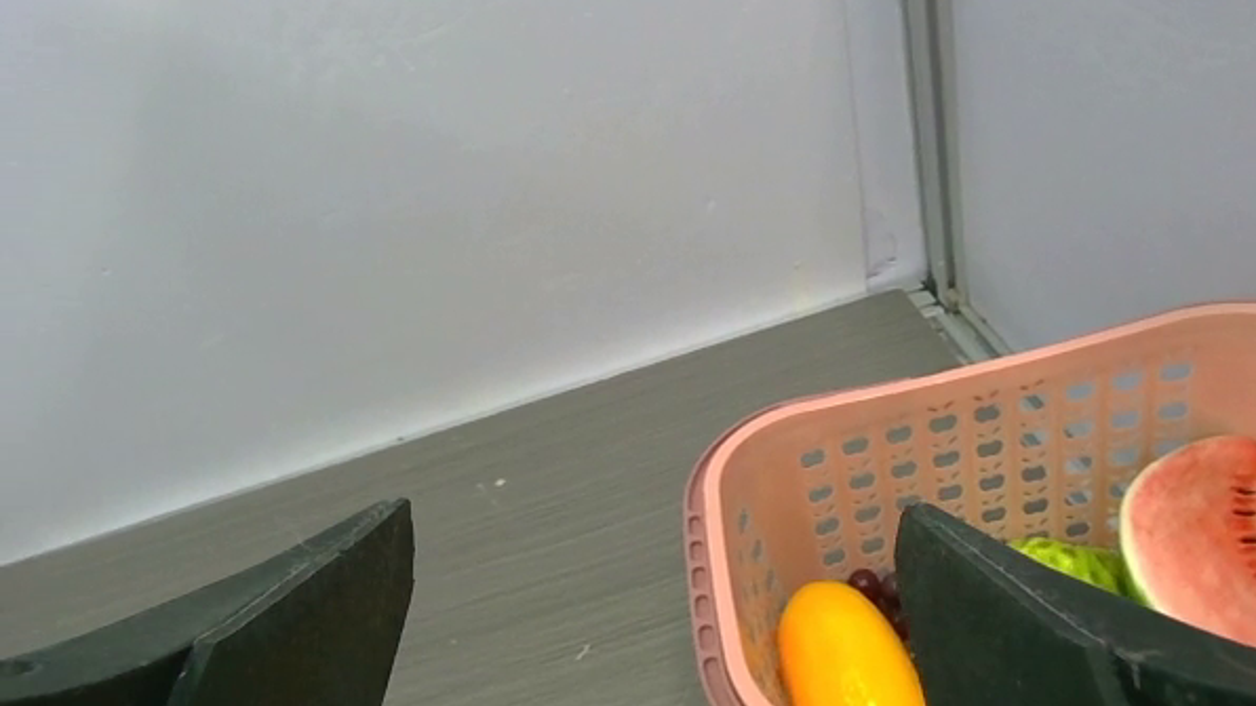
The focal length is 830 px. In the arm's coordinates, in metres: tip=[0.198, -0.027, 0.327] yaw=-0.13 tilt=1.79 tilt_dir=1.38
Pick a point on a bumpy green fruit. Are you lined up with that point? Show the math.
Bumpy green fruit: pixel (1099, 559)
Spot straight below the gripper: below the image
Gap right in the image ≈ 0.152 m
Gap up in the image ≈ 0.167 m
Image right, in the arm's axes = (cos(yaw), sin(yaw)) = (cos(-0.13), sin(-0.13)) = (0.992, -0.130)
Image up, in the arm's axes = (-sin(yaw), cos(yaw)) = (0.130, 0.992)
Move = gap right × image right + gap up × image up = 0.152 × (0.992, -0.130) + 0.167 × (0.130, 0.992) = (0.172, 0.146) m
Goal = tip + move = (0.198, -0.027) + (0.172, 0.146) = (0.370, 0.119) m
Distance to move = √(0.172² + 0.146²) = 0.226 m
Lined up (within 0.02 m)? 0.226 ≥ 0.02, so no
